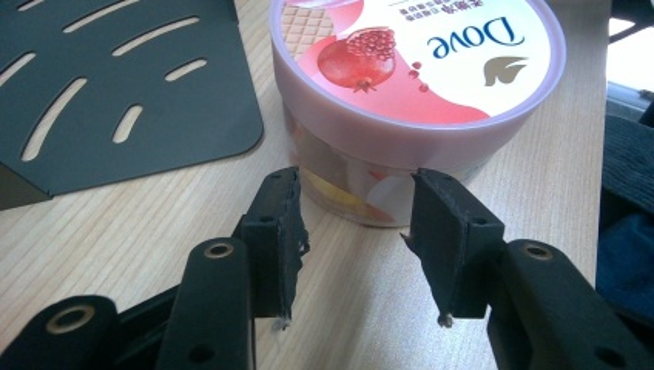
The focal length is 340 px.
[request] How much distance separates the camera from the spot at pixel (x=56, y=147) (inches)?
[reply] 6.4in.
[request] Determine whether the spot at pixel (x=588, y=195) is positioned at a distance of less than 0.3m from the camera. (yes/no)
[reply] Yes.
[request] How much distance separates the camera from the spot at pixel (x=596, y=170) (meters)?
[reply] 0.169m.
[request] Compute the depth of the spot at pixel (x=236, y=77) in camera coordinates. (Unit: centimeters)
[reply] 19.0cm.
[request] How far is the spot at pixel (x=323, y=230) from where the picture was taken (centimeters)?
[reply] 14.8cm.
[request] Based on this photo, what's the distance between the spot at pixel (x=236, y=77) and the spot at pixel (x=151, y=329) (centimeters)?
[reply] 15.6cm.
